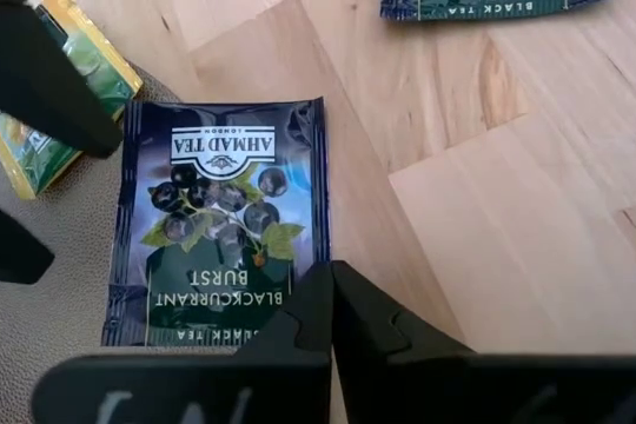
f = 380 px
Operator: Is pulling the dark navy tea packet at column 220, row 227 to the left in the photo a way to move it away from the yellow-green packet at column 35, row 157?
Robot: no
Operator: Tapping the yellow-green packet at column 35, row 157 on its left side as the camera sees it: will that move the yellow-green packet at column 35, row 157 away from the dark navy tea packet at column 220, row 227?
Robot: no
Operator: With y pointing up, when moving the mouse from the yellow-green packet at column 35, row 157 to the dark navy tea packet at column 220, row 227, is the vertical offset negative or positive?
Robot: negative
